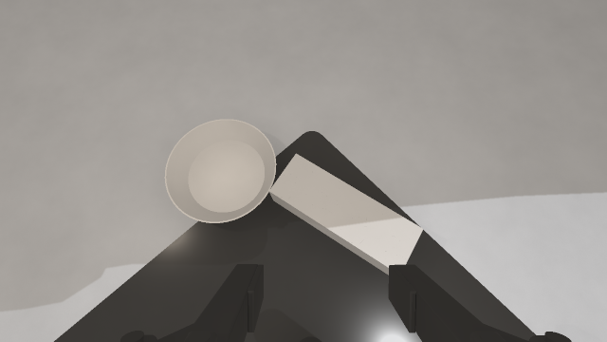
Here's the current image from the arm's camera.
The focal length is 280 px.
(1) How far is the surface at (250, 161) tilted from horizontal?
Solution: about 0 degrees
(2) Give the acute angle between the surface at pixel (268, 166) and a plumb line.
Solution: about 34 degrees
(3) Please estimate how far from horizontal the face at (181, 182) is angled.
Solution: about 55 degrees
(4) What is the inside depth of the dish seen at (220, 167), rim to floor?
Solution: about 20 millimetres
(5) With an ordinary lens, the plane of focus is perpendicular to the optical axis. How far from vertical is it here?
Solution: about 70 degrees
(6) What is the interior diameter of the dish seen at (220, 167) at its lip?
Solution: about 104 millimetres
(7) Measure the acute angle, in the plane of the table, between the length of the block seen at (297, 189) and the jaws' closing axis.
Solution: about 33 degrees
